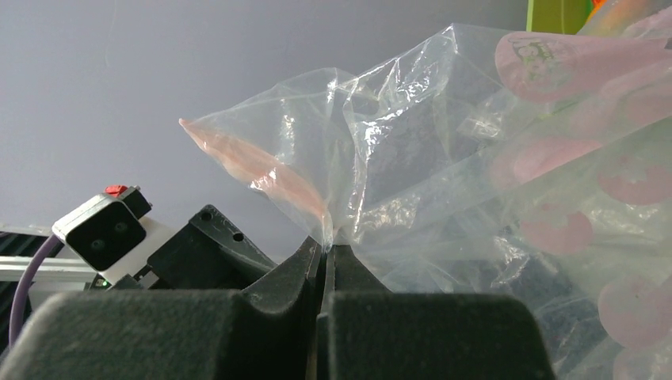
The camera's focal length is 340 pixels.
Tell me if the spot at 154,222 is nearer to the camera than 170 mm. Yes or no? No
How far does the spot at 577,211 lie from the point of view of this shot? 130 mm
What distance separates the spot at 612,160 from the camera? 132 mm
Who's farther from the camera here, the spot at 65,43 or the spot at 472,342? The spot at 65,43
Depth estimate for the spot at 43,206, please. 601 mm
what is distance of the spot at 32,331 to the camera 31 mm
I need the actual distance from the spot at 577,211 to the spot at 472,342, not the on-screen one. 126 mm
